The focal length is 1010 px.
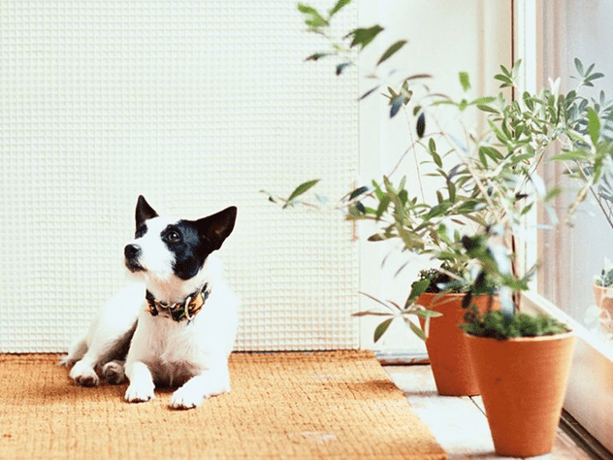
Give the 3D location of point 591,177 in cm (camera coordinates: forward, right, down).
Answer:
(232, 65, -12)

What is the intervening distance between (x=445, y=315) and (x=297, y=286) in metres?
0.69

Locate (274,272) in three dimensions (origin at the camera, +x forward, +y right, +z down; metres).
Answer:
(3.16, -0.10, 0.13)

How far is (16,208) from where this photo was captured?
3110 mm

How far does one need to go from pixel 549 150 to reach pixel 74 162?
1422mm

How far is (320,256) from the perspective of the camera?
3.17 meters

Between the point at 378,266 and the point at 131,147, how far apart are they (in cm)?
86

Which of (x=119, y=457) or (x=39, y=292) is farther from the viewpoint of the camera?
(x=39, y=292)

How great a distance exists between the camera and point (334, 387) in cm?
275

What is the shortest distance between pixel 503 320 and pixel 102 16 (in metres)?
1.63

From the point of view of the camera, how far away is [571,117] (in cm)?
260

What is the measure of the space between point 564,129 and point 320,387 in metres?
0.94

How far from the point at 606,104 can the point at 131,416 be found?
1372 mm

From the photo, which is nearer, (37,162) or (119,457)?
(119,457)

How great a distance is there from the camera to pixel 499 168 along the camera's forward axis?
7.96 ft

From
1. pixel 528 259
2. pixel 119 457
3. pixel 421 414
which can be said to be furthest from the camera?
pixel 528 259

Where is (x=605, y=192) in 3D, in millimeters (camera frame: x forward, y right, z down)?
(2460, 725, -91)

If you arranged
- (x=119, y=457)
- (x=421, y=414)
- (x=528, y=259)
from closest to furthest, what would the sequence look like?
(x=119, y=457)
(x=421, y=414)
(x=528, y=259)

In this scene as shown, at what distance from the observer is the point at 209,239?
2679mm

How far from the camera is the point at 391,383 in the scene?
2788 millimetres

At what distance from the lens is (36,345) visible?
10.3 ft

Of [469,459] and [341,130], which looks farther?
[341,130]

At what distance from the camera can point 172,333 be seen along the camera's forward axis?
2665mm
